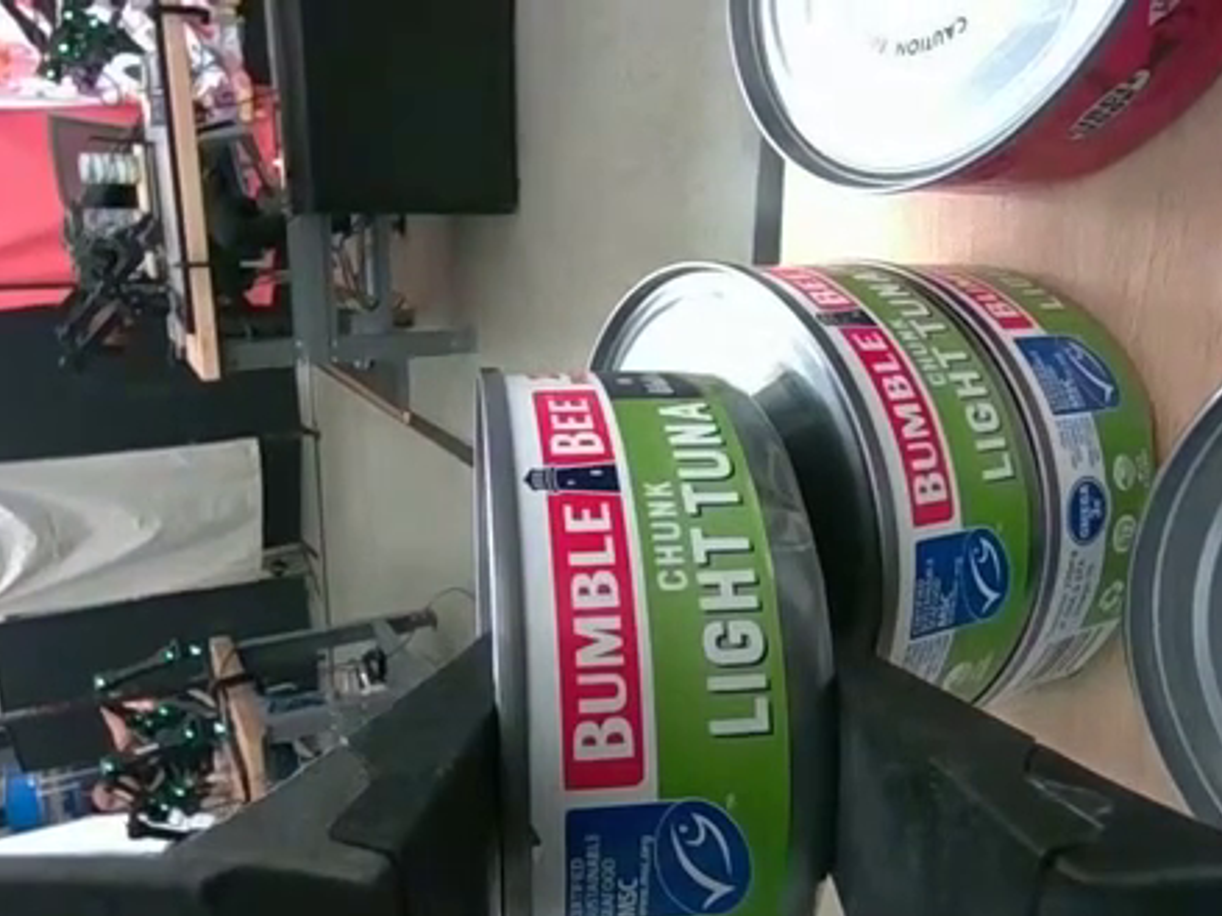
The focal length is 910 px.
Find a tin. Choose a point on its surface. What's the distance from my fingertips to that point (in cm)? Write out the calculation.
Where the fingertips would meet: at (662, 667), depth: about 11.0 cm
Tin: at (858, 363), depth: about 12.0 cm
Ahead = object depth - fingertip depth = 12.0 - 11.0 = 1.0 cm
Right of the fingertips: about 2.7 cm
Down from the fingertips: about -3.9 cm
Total distance = sqrt(ahead^2 + right^2 + down^2) = sqrt(1.0^2 + 2.7^2 + (-3.9)^2) = 4.8 cm
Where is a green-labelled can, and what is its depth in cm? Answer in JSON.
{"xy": [1061, 360], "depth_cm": 13.6}
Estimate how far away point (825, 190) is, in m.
0.203
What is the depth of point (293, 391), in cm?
471.8
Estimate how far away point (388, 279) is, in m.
2.887
